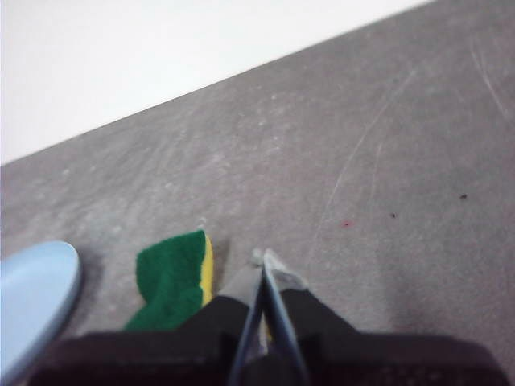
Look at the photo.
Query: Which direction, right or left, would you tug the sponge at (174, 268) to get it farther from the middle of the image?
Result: left
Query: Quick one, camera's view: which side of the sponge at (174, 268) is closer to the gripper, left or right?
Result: right
